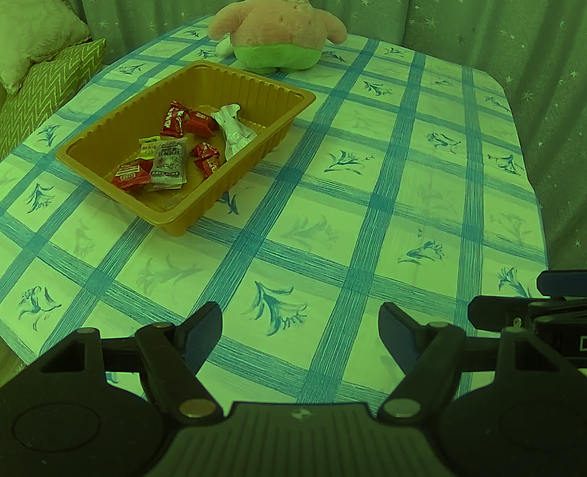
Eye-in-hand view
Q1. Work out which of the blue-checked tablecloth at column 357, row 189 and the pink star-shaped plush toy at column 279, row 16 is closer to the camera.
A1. The blue-checked tablecloth

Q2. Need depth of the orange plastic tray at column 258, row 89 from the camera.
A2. 0.45 metres

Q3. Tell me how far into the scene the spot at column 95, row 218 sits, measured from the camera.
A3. 0.36 metres

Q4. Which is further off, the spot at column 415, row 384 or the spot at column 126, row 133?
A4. The spot at column 126, row 133

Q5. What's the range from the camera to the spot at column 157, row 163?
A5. 0.39 metres

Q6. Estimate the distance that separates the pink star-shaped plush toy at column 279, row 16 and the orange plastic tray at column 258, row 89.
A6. 0.15 metres

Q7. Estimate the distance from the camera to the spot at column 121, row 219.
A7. 0.36 metres

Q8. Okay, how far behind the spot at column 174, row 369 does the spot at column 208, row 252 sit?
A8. 0.27 metres

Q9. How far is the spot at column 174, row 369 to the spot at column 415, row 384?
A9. 0.05 metres

